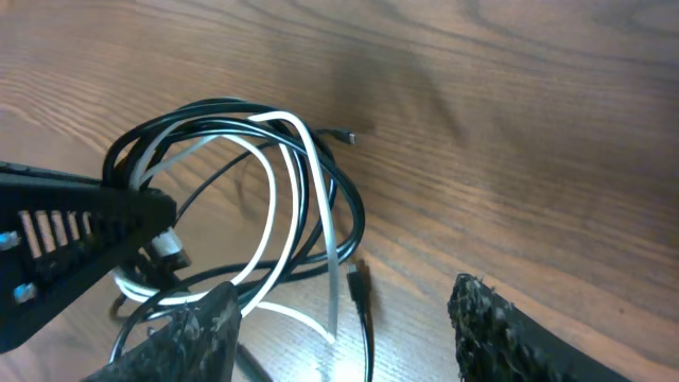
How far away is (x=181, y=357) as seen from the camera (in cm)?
7.4

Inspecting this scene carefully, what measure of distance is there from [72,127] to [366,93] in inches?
16.00

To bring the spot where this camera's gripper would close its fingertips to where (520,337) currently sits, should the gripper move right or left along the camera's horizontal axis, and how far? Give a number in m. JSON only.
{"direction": "right", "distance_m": 0.039}

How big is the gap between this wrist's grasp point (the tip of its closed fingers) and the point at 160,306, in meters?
0.124

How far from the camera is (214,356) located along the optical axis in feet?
0.265

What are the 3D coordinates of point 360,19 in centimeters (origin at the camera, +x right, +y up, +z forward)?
(2.3, 16.6, 33.5)

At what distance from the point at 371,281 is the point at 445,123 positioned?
139 millimetres

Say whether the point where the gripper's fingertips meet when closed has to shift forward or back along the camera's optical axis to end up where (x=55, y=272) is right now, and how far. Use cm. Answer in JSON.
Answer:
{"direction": "forward", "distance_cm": 3.8}

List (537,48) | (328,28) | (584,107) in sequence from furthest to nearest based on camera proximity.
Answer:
(328,28) > (537,48) > (584,107)

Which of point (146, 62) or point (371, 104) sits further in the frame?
point (146, 62)

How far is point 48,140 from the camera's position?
1.535 ft

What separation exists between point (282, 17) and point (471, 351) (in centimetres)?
37.7

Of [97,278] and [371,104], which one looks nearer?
[97,278]

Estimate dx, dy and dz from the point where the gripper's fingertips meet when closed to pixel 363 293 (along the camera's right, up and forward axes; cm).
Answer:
(2.1, -4.5, 17.0)

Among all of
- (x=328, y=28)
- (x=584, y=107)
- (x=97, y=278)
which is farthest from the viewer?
(x=328, y=28)

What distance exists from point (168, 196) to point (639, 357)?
11.01 inches

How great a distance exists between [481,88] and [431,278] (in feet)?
0.509

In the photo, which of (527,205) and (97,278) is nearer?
(97,278)

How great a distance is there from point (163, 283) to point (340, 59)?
0.817 ft

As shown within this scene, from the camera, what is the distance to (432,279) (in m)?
0.251

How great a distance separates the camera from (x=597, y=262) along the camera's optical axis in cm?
21.9

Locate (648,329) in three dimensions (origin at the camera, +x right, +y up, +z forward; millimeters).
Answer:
(185, -83, 202)

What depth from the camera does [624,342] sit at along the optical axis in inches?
8.04

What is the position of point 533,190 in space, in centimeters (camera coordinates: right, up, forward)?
(14.0, -0.1, 24.3)

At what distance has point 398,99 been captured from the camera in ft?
0.978

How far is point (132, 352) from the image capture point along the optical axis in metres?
0.062

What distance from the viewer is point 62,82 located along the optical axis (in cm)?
49.4
